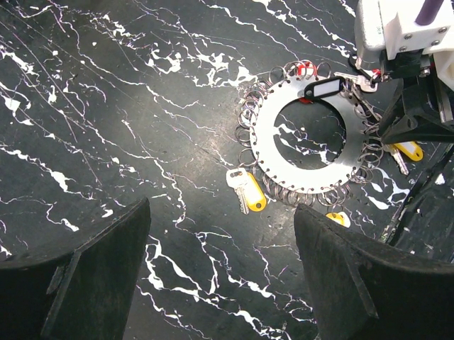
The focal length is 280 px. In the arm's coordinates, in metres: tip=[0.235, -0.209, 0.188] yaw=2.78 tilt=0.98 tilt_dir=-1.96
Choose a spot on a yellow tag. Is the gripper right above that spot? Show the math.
Yellow tag: pixel (256, 200)
Where the gripper would land: (215, 204)
Gap right in the picture ~ 0.046 m
Gap up in the picture ~ 0.005 m
Picture right, in the arm's axes = (cos(yaw), sin(yaw)) = (cos(2.78), sin(2.78)) = (-0.935, 0.354)
Picture up, in the arm's axes = (-sin(yaw), cos(yaw)) = (-0.354, -0.935)
Move = gap right * picture right + gap up * picture up = 0.046 * (-0.935, 0.354) + 0.005 * (-0.354, -0.935) = (-0.045, 0.012) m
New position = tip + move = (0.235, -0.209) + (-0.045, 0.012) = (0.190, -0.197) m
Distance to move = sqrt((-0.045)**2 + 0.012**2) = 0.047 m
Lined up (within 0.02 m)? 0.047 >= 0.02, so no
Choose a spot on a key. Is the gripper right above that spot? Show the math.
Key: pixel (394, 151)
Where the gripper would land: (215, 204)
Gap right in the picture ~ 0.210 m
Gap up in the picture ~ 0.061 m
Picture right, in the arm's axes = (cos(yaw), sin(yaw)) = (cos(2.78), sin(2.78)) = (-0.935, 0.354)
Picture up, in the arm's axes = (-sin(yaw), cos(yaw)) = (-0.354, -0.935)
Move = gap right * picture right + gap up * picture up = 0.210 * (-0.935, 0.354) + 0.061 * (-0.354, -0.935) = (-0.218, 0.017) m
New position = tip + move = (0.235, -0.209) + (-0.218, 0.017) = (0.017, -0.192) m
Distance to move = sqrt((-0.218)**2 + 0.017**2) = 0.219 m
Lined up (within 0.02 m)? 0.219 >= 0.02, so no
